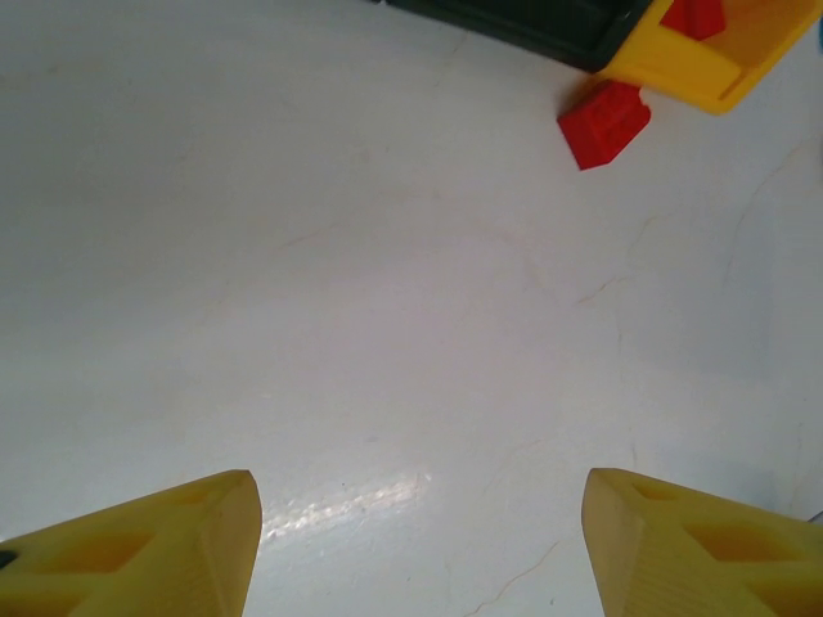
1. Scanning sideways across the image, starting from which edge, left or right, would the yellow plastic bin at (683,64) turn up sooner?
right
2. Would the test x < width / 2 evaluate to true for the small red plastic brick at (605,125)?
no
